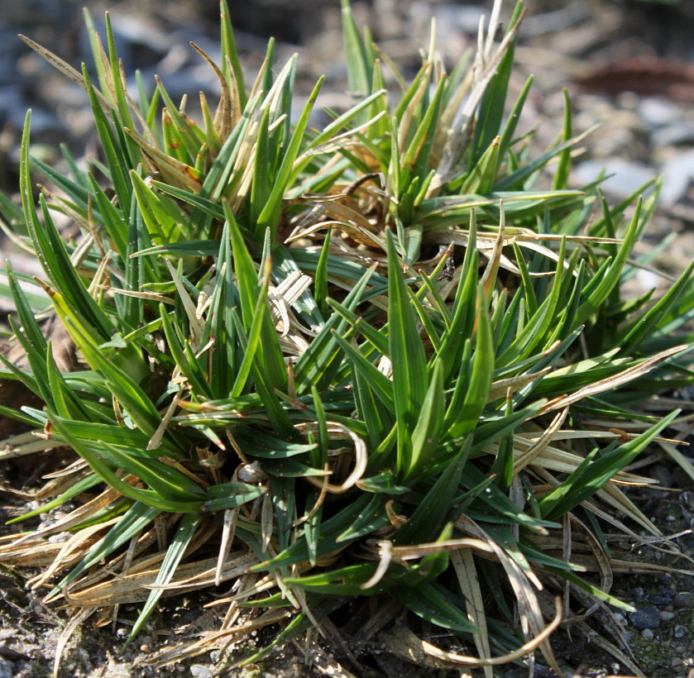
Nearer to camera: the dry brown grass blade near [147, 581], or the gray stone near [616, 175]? dry brown grass blade
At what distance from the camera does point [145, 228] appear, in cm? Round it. 22
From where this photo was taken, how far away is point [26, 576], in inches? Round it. 8
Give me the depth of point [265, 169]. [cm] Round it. 22
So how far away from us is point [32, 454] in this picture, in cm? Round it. 23
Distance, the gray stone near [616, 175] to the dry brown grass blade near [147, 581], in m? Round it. 0.20
